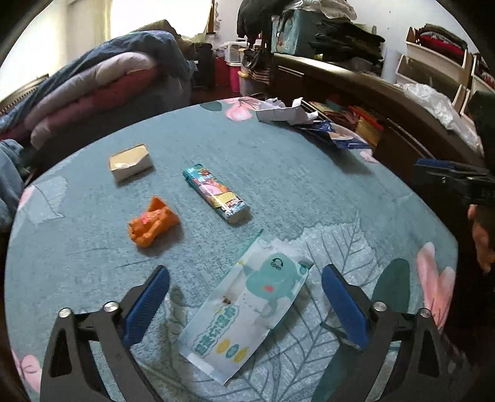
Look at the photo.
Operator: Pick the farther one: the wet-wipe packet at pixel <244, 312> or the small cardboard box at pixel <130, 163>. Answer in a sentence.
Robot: Of the pair the wet-wipe packet at pixel <244, 312> and the small cardboard box at pixel <130, 163>, the one farther out is the small cardboard box.
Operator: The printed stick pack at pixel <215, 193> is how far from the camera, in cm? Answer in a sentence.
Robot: From where the picture was taken, the printed stick pack at pixel <215, 193> is about 16.0 cm away.
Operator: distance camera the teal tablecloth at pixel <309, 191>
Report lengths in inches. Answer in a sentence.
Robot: From where the picture was taken, the teal tablecloth at pixel <309, 191> is about 7.2 in away.
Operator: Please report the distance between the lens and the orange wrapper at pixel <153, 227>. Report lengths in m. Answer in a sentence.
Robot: The orange wrapper at pixel <153, 227> has a depth from the camera of 0.128 m.
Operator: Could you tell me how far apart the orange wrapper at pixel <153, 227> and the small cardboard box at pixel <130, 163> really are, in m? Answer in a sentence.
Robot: The segment joining the orange wrapper at pixel <153, 227> and the small cardboard box at pixel <130, 163> has a length of 0.102 m.
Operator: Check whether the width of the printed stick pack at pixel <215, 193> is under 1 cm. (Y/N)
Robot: N.
